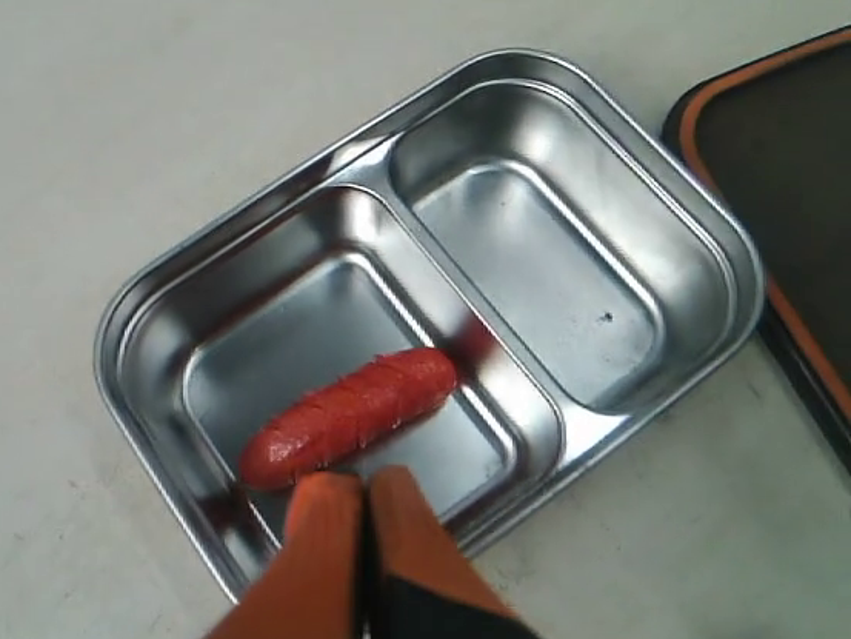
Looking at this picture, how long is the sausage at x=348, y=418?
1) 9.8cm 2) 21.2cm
1)

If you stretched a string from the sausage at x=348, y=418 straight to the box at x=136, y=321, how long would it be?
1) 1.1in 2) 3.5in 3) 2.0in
2)

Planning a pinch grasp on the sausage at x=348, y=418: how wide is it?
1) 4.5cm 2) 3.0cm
2)

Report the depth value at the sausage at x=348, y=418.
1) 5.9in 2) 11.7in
2)

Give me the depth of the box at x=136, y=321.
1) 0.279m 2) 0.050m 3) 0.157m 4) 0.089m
1)

